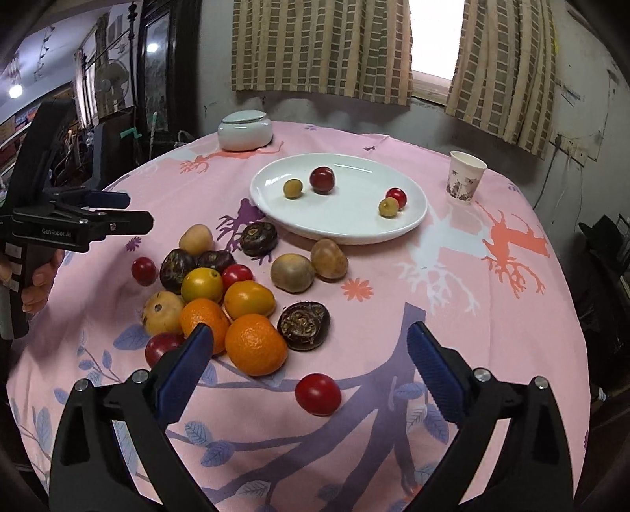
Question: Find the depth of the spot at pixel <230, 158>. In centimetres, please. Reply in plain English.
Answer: In camera coordinates, the spot at pixel <230, 158> has a depth of 48.3 centimetres.

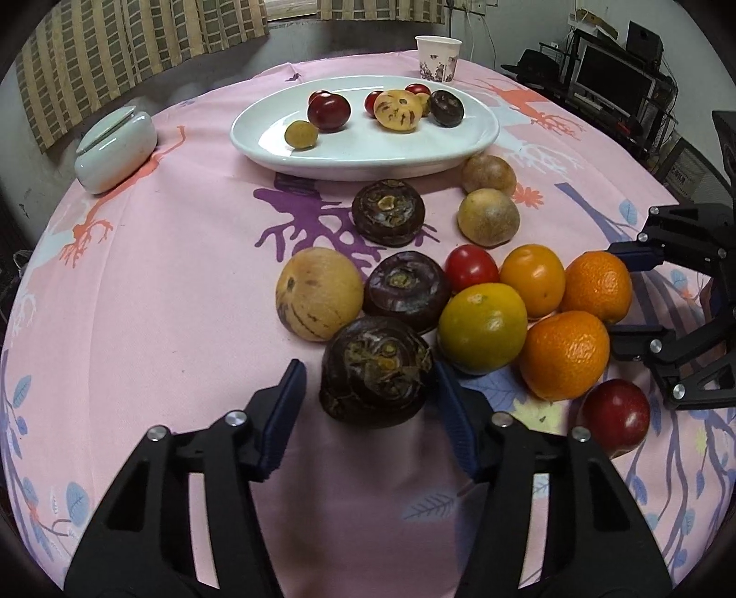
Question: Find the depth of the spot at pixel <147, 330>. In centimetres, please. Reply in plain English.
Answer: In camera coordinates, the spot at pixel <147, 330> has a depth of 13.0 centimetres.

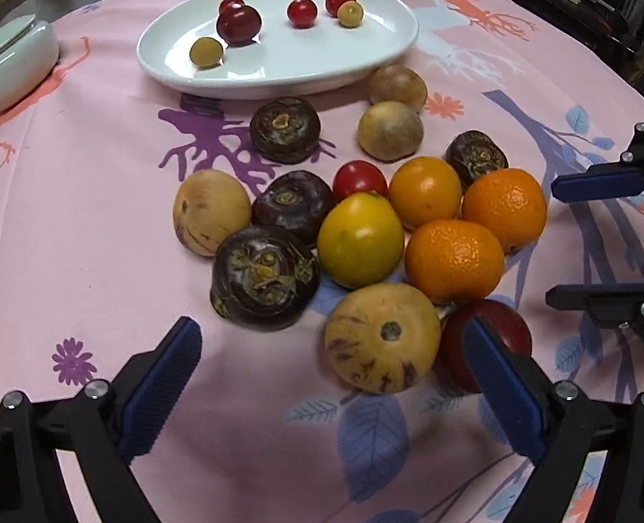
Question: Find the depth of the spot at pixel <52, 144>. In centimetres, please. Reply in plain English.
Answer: In camera coordinates, the spot at pixel <52, 144> has a depth of 20.4 centimetres.

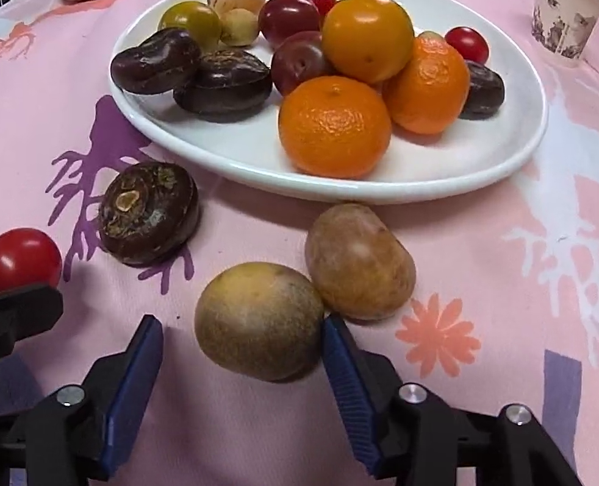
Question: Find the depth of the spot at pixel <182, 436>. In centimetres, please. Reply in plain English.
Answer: In camera coordinates, the spot at pixel <182, 436> has a depth of 10.8 centimetres.

